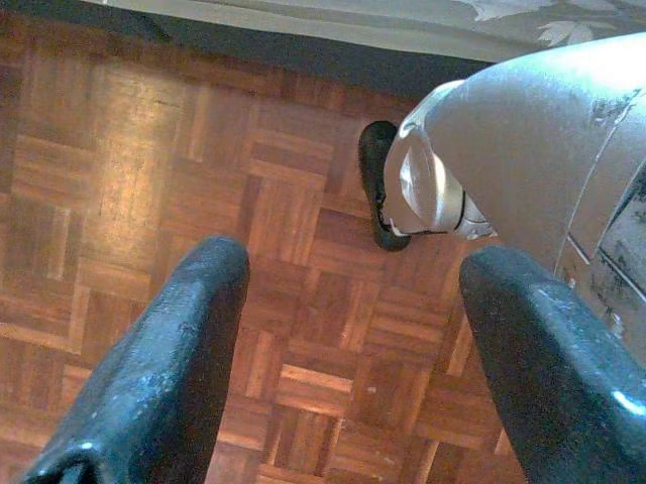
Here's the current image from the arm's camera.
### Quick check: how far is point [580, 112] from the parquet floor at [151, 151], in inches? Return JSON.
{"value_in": 25.7}

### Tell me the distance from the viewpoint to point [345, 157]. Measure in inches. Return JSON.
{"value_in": 25.7}

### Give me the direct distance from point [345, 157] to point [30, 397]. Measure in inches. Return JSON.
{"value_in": 28.2}

